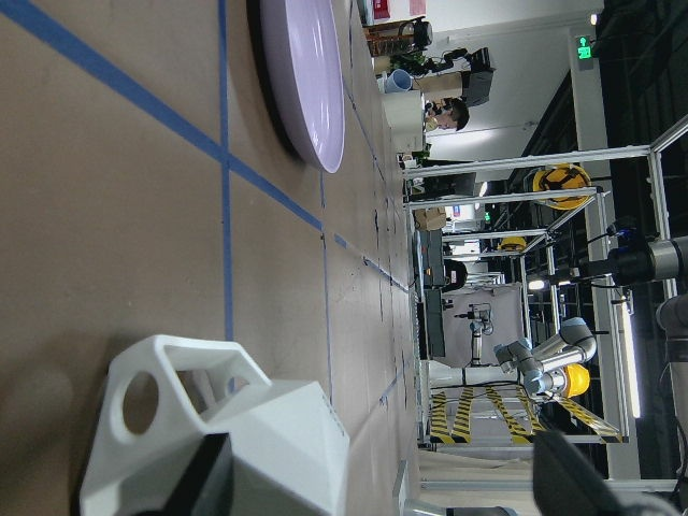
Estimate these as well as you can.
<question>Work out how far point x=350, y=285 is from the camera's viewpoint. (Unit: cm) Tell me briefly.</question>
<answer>The distance between the lens and point x=350, y=285 is 64.7 cm.</answer>
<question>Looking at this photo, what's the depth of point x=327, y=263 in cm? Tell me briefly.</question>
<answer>The depth of point x=327, y=263 is 51.5 cm.</answer>
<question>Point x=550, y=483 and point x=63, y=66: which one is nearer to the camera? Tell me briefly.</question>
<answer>Of point x=63, y=66 and point x=550, y=483, the one nearer the lens is point x=550, y=483.</answer>
